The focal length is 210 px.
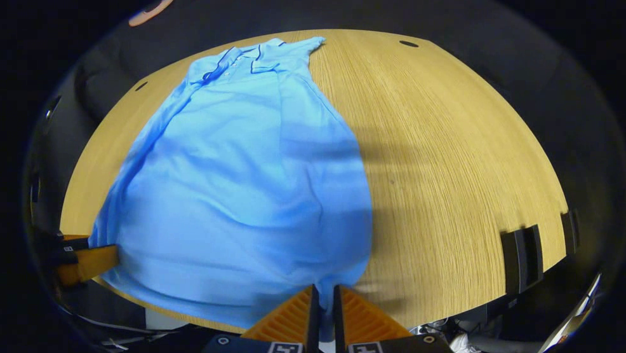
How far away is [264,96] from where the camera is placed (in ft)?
0.750

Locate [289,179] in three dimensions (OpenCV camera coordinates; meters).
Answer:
(-0.019, 0.002, 0.159)

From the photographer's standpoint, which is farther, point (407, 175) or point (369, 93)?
point (369, 93)

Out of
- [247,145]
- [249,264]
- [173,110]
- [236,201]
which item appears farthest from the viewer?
[173,110]

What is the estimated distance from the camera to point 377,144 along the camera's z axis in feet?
0.603

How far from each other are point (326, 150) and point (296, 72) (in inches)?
6.58

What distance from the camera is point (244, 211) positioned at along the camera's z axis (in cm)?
14.7

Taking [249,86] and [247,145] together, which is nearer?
[247,145]

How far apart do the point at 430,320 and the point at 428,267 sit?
0.052 m

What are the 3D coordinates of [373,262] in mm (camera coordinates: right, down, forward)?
(43, 68, 128)

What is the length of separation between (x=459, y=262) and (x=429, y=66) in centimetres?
39.3

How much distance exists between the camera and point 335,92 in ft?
0.771

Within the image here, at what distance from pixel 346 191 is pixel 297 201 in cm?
3.9

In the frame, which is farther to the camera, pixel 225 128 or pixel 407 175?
pixel 225 128

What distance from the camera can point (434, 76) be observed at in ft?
0.896

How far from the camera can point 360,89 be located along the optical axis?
238 millimetres

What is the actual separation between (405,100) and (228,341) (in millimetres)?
298

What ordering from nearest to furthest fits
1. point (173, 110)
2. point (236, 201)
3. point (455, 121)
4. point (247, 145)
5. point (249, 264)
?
point (249, 264) < point (236, 201) < point (247, 145) < point (455, 121) < point (173, 110)

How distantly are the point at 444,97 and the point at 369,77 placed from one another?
0.116 m

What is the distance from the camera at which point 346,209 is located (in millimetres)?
146

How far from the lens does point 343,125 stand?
19.0cm

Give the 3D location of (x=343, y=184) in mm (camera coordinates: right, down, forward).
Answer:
(23, 7, 157)

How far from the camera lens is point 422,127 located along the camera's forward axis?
0.643 feet
